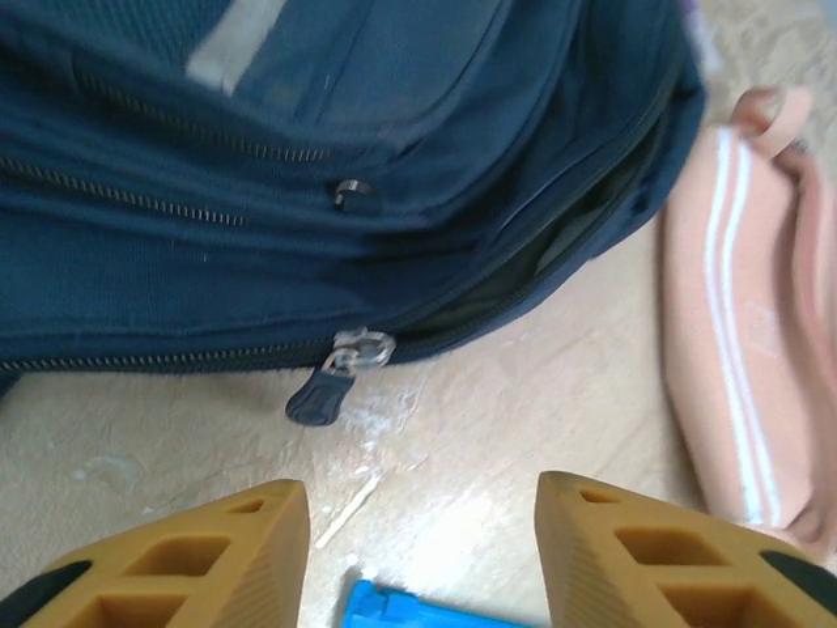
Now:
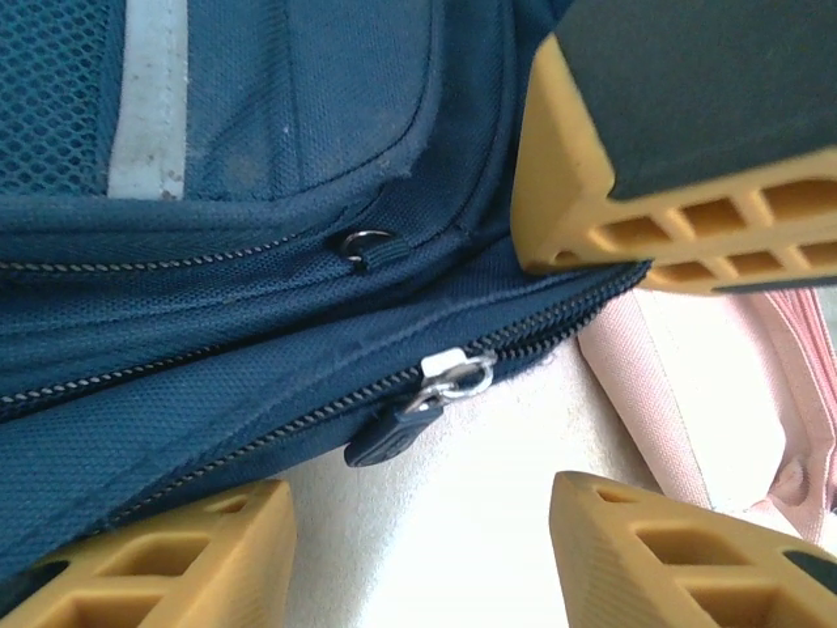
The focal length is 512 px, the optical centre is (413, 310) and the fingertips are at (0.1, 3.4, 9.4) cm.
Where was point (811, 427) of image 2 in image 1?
[831, 487]
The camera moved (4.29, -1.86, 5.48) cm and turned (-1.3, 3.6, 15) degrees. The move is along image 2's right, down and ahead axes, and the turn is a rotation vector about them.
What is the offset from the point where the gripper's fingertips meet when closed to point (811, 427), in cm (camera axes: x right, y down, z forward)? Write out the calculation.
Same point in image 1: (831, 487)
Lens distortion: small
With the camera's turn undone = (831, 487) rotated by (1.3, -3.6, -15) degrees = (806, 362)
Parallax in y = 362 - 427 = -65 px
Pixels from centre = 362 - 310 = 52 px
Depth = (focal length · move down - pixels from centre · move ahead) / parallax = (512 · (-1.86) - 52 · 5.48) / (-65) = (-952.32 - 284.96) / (-65) = -1237.28 / (-65) = 19.0 cm
Right of the camera ≈ 15.0 cm
Down from the camera ≈ 4.4 cm
Offset = (right, down, depth) - fingertips = (15.0, 4.4, 19.0) - (0.1, 3.4, 9.4) = (14.9, 1.0, 9.6) cm
Between the fingers? no
